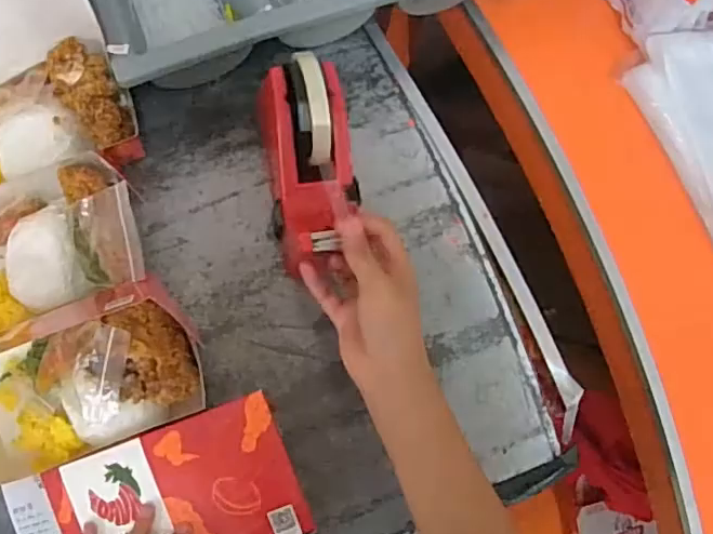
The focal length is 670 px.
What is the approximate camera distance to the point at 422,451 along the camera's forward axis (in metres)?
0.42

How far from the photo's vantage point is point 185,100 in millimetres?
575

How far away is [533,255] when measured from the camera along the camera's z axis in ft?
3.73

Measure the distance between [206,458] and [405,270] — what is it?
19.0 centimetres

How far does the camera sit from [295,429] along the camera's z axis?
0.53 meters

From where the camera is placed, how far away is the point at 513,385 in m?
0.55

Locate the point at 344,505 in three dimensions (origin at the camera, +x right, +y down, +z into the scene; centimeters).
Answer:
(-0.4, 18.9, 50.8)

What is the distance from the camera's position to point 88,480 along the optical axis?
431 mm

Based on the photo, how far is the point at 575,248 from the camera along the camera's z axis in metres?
0.62

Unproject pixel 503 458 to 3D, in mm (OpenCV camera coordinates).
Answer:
(128, 155, 530)

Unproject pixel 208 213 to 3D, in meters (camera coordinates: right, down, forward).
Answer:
(-0.124, -0.046, 0.551)

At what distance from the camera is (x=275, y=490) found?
44.6cm

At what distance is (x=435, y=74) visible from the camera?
1130 millimetres
